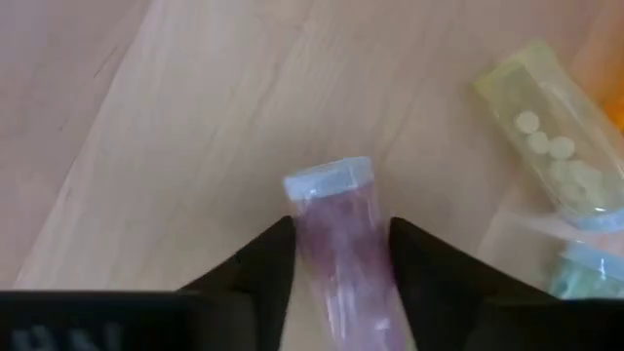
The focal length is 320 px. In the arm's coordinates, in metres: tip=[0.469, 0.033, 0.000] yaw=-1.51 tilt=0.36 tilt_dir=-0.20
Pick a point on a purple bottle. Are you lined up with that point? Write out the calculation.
Purple bottle: at (339, 243)
Spot straight below the gripper: (343, 233)
Gap right in the picture: about -0.002 m
Gap up in the picture: about -0.002 m
Picture right, in the arm's axes = (cos(yaw), sin(yaw)) = (cos(-1.51), sin(-1.51)) = (0.061, -0.998)
Picture up, in the arm's axes = (-sin(yaw), cos(yaw)) = (0.998, 0.061)
Move = gap right * picture right + gap up * picture up = -0.002 * (0.061, -0.998) + (-0.002) * (0.998, 0.061) = (-0.002, 0.002) m
Goal = tip + move = (0.469, 0.033) + (-0.002, 0.002) = (0.467, 0.035) m
Distance to move = sqrt((-0.002)^2 + 0.002^2) = 0.003 m
Lined up (within 0.02 m)? 0.003 < 0.02, so yes
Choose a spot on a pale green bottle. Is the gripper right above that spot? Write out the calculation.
Pale green bottle: at (556, 136)
Spot straight below the gripper: (343, 233)
Gap right in the picture: about 0.073 m
Gap up in the picture: about 0.033 m
Picture right, in the arm's axes = (cos(yaw), sin(yaw)) = (cos(-1.51), sin(-1.51)) = (0.061, -0.998)
Picture up, in the arm's axes = (-sin(yaw), cos(yaw)) = (0.998, 0.061)
Move = gap right * picture right + gap up * picture up = 0.073 * (0.061, -0.998) + 0.033 * (0.998, 0.061) = (0.037, -0.071) m
Goal = tip + move = (0.469, 0.033) + (0.037, -0.071) = (0.506, -0.038) m
Distance to move = sqrt(0.037^2 + (-0.071)^2) = 0.080 m
Lined up (within 0.02 m)? 0.080 >= 0.02, so no
